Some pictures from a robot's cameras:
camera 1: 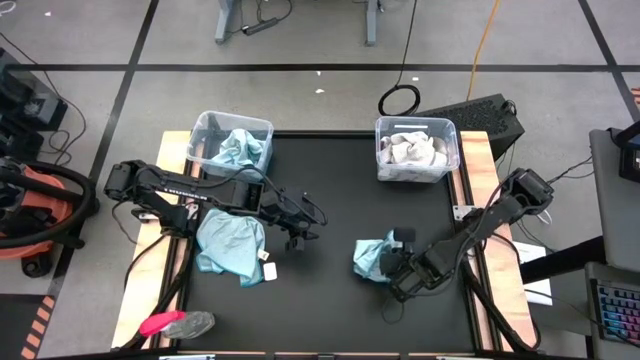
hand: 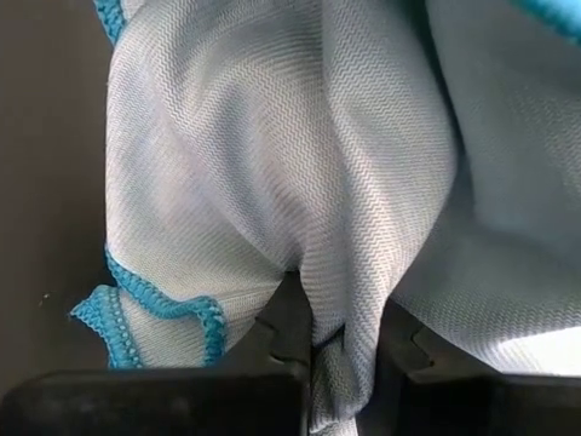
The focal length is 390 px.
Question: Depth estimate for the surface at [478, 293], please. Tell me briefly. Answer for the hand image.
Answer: About 3.5 inches from the camera.

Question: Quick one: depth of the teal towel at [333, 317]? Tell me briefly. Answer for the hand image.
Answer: The teal towel at [333, 317] sits about 3.2 inches away.

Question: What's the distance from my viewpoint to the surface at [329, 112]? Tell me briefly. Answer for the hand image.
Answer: Estimated at 3.2 inches.

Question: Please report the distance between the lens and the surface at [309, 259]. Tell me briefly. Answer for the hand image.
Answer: I'd estimate 3.3 inches.

